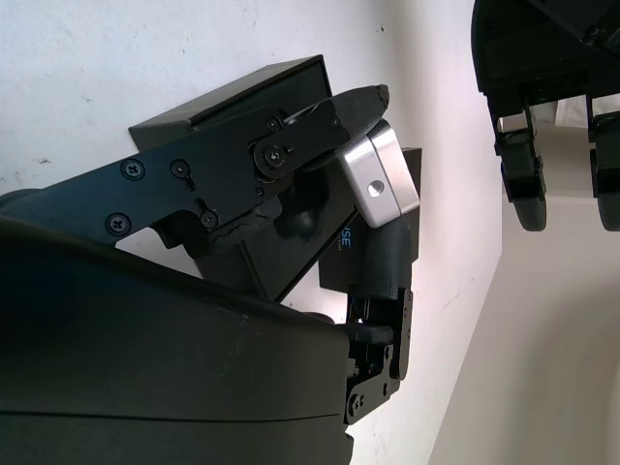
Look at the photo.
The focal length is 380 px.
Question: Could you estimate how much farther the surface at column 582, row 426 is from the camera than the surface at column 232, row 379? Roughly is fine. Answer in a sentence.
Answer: Depth-wise, the surface at column 582, row 426 exceeds the surface at column 232, row 379 by 490 millimeters.

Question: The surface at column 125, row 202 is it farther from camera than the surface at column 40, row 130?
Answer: No

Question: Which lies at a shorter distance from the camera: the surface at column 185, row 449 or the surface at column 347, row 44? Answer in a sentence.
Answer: For the surface at column 185, row 449 versus the surface at column 347, row 44, closer to the camera is the surface at column 185, row 449.

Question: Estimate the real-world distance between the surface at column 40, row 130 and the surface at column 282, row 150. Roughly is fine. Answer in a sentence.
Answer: The direct distance between the surface at column 40, row 130 and the surface at column 282, row 150 works out to 94 millimeters.

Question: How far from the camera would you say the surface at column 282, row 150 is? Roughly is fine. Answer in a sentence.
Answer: The camera is separated from the surface at column 282, row 150 by 92 millimeters.

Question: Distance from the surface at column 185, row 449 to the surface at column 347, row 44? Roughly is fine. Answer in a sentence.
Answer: The Euclidean distance from the surface at column 347, row 44 to the surface at column 185, row 449 measures 280 millimeters.

